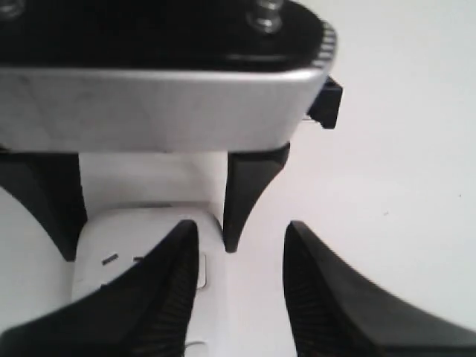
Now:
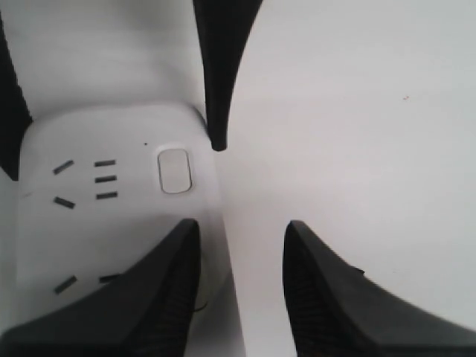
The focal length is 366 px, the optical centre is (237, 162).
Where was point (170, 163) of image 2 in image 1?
hidden
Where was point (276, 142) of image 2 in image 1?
[274, 241]
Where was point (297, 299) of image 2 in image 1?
on the gripper
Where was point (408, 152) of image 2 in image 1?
[381, 260]
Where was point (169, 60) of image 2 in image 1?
[195, 161]
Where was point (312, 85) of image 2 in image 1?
[308, 193]
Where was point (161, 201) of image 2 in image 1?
hidden
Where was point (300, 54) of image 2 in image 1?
[302, 166]
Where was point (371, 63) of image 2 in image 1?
[358, 179]
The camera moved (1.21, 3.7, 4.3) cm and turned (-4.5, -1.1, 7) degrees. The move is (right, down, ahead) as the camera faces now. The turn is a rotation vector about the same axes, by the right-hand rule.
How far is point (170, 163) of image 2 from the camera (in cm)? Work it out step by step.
In image 1: hidden, so can't triangulate
Estimated depth ≈ 14.1 cm
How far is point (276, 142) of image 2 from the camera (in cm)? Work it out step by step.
In image 1: (274, 241)
Lens distortion: small
Without the rotation = (274, 241) rotated by (4.5, 1.1, -7) degrees = (288, 206)
Shift in y = 206 - 142 = 64 px
Pixels from centre = 206 - 162 = 44 px
Depth = (focal length × move down - pixels from centre × move ahead) / shift = (366 × 3.7 - 44 × 4.3) / 64 = (1354.2 - 189.2) / 64 = 1165 / 64 = 18.2 cm
